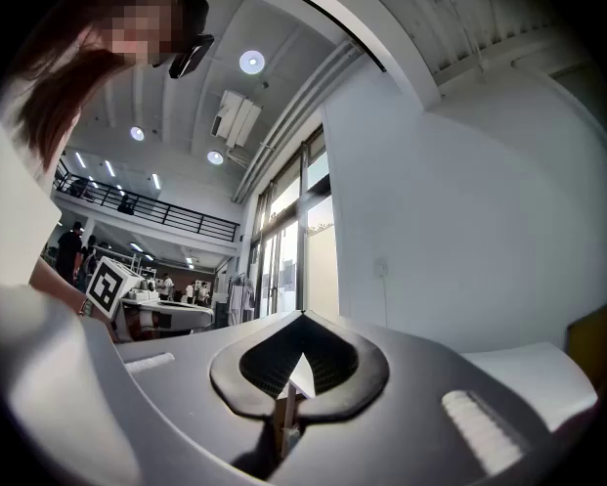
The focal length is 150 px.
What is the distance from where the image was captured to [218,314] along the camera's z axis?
3747 mm

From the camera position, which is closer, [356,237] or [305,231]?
[356,237]

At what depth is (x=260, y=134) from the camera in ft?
13.460

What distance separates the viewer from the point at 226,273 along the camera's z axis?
16.473ft

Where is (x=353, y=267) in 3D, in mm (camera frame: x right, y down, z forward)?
(399, 197, 1142)

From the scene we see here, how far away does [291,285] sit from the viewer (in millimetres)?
2342

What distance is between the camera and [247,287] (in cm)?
329.6

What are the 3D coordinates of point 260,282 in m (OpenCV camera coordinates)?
(-1.054, 0.966, 3.482)

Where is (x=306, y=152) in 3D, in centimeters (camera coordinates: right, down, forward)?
(7.6, -220.4, 321.4)

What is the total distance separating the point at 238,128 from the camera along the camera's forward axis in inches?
139.77

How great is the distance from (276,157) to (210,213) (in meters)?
3.348

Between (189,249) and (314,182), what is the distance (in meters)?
5.632

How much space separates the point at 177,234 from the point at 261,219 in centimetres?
317.6

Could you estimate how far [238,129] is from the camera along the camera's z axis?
3579 mm

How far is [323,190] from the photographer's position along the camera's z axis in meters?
2.170

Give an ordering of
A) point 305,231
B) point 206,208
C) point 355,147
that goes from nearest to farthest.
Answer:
1. point 355,147
2. point 305,231
3. point 206,208

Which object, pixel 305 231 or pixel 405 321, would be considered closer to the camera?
pixel 405 321

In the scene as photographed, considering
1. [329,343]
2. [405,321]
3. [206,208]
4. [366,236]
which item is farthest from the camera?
[206,208]

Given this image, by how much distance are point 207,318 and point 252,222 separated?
5.154 m

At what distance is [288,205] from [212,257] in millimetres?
4551

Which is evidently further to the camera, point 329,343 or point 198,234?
point 198,234

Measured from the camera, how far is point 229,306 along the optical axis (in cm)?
304.1

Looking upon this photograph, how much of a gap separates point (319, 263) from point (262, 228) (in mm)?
2551
